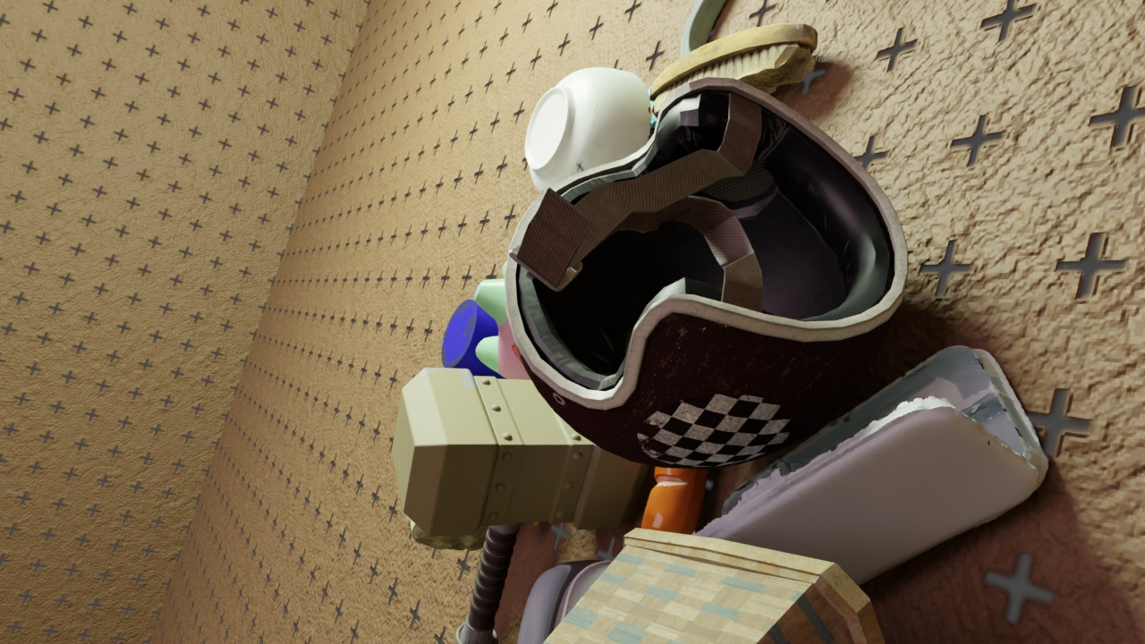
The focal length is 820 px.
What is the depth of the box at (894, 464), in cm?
46.7
